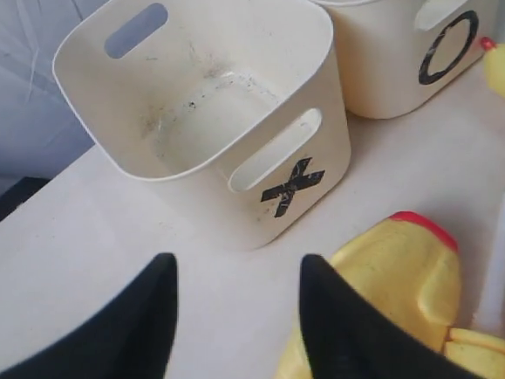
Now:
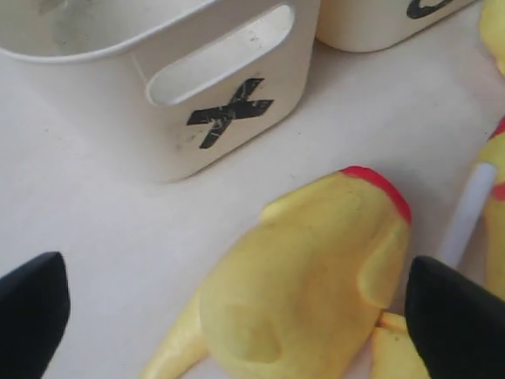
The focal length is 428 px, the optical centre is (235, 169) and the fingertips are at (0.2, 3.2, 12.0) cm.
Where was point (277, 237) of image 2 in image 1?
[343, 276]
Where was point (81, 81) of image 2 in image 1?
[185, 187]
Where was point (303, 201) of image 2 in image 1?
[360, 245]
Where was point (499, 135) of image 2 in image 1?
out of view
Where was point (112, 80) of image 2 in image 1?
[204, 183]
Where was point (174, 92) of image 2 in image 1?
[247, 181]
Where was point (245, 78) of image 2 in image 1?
[297, 160]
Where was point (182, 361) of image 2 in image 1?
out of view
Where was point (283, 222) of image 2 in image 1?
[347, 264]
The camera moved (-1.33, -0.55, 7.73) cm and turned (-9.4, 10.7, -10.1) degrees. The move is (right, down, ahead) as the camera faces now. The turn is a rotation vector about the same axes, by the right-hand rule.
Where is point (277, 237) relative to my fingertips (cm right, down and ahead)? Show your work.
Match in image 1: (343, 276)
Lens distortion: small
Corrected for the turn = (343, 276) rotated by (9.4, -10.7, 10.1) degrees = (246, 212)
Disparity in x = 246 − 277 = -31 px
Pixels from centre = 246 − 235 = 11 px
Depth = (focal length × move right − pixels from centre × move ahead) ÷ disparity = (428 × (-1.33) − 11 × 7.73) ÷ (-31) = (-569.24 − 85.03) ÷ (-31) = -654.27 ÷ (-31) = 21.1 cm
Right of the camera = (x − centre x) × depth ÷ focal length = (277 − 235) × 21.1 ÷ 428 = 2.1 cm
Down from the camera = (y − centre y) × depth ÷ focal length = (237 − 169) × 21.1 ÷ 428 = 3.4 cm
From the fingertips = (right, down, depth) − fingertips = (2.1, 3.4, 21.1) − (0.2, 3.2, 12.0) = (1.9, 0.2, 9.1) cm
Is that point where the fingertips would close? no
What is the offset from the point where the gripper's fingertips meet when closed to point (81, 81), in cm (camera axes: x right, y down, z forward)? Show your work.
Match in image 1: (185, 187)
Lens distortion: small, but there's too little parallax to triangulate reliably
Depth ≈ 16.9 cm
Right of the camera = (x − centre x) × depth ÷ focal length = (81 − 235) × 16.9 ÷ 428 = -6.1 cm
Down from the camera = (y − centre y) × depth ÷ focal length = (81 − 169) × 16.9 ÷ 428 = -3.5 cm
From the fingertips = (right, down, depth) − fingertips = (-6.1, -3.5, 16.9) − (0.2, 3.2, 12.0) = (-6.3, -6.7, 4.9) cm
Is that point where the fingertips would close? no
